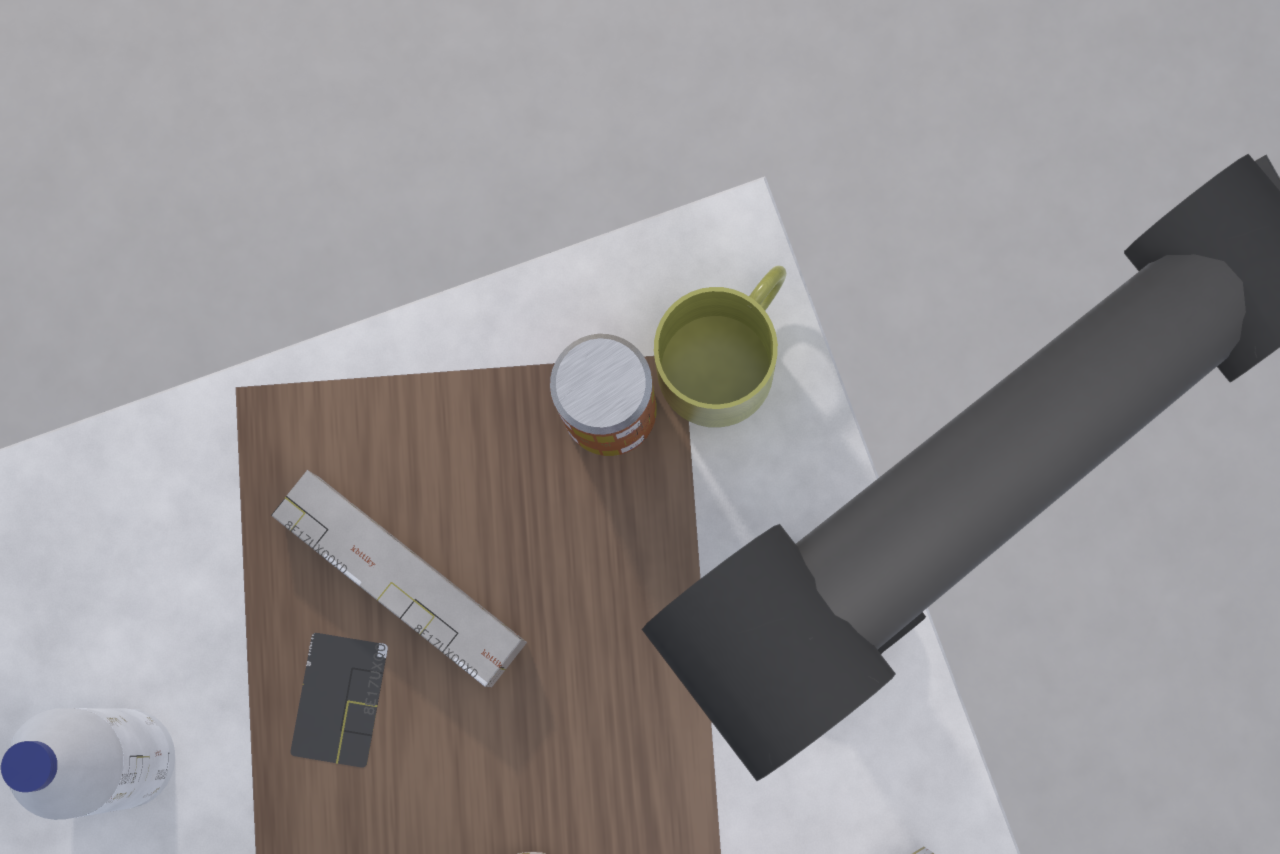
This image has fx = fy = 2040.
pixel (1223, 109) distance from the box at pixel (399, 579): 1.26 m
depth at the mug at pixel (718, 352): 1.44 m
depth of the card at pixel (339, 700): 1.41 m
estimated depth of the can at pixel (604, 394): 1.31 m
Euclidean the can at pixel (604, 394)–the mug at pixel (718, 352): 0.15 m
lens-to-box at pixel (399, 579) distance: 1.38 m
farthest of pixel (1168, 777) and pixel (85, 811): Pixel (1168, 777)
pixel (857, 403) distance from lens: 2.21 m
